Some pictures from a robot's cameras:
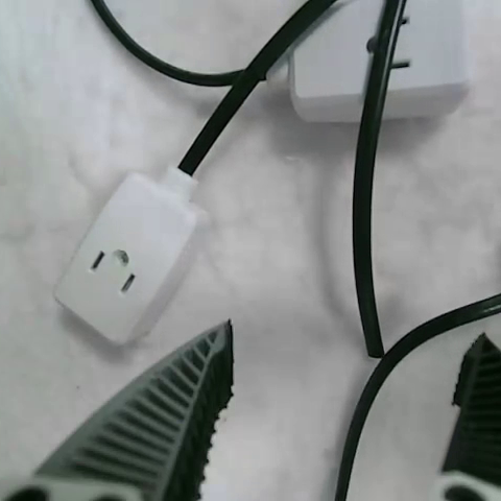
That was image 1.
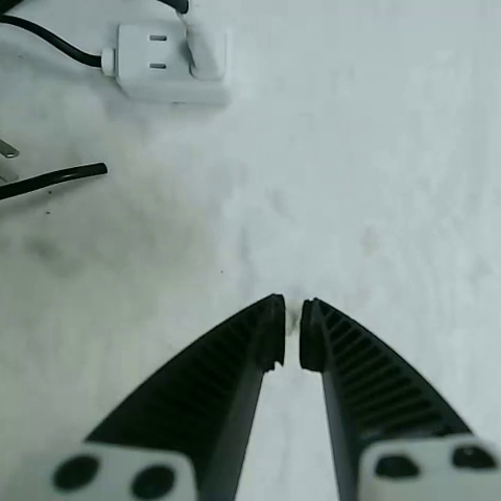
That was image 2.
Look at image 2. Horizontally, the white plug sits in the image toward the left.
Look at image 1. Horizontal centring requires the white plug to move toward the right.
